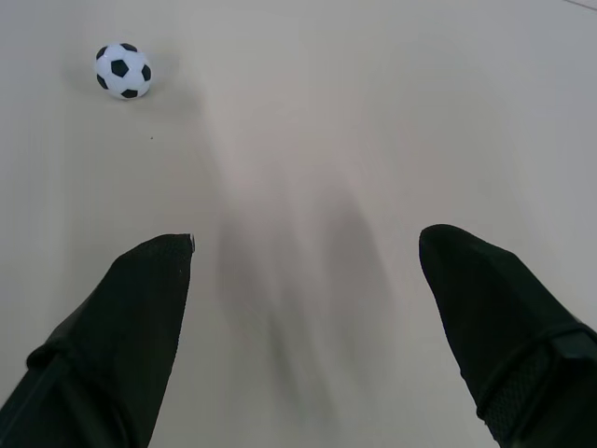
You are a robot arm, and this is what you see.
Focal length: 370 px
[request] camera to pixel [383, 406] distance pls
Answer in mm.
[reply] Maybe 113 mm.
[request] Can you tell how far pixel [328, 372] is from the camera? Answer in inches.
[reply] It's about 4.7 in away.
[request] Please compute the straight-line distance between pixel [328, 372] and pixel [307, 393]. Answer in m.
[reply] Straight line: 0.010 m.
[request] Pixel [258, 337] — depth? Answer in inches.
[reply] The camera is 4.9 in from pixel [258, 337].
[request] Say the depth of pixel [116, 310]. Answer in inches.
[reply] 2.5 in from the camera.
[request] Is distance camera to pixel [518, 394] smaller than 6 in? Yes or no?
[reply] Yes.
